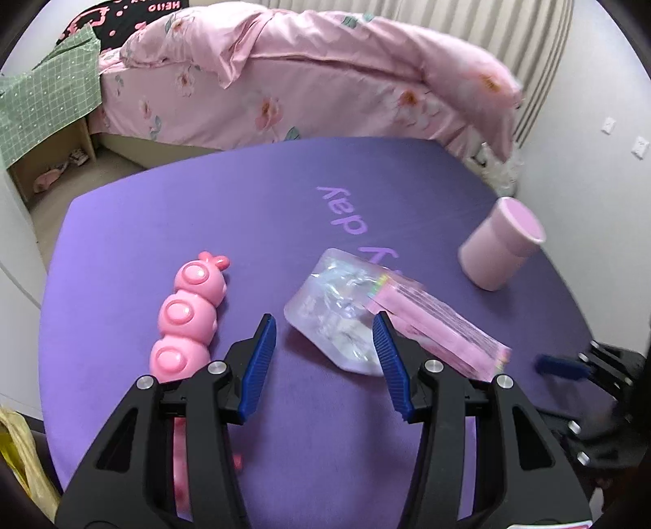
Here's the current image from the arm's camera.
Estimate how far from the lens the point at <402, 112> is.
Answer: approximately 37.0 cm
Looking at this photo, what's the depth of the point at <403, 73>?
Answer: approximately 33.6 cm
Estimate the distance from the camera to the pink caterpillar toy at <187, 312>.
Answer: approximately 11.0 cm
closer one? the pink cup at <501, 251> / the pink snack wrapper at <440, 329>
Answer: the pink snack wrapper
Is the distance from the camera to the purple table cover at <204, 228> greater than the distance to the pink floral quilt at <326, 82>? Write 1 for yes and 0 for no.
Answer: 0
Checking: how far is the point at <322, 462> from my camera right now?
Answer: approximately 9.6 cm
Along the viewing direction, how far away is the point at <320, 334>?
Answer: approximately 12.9 cm
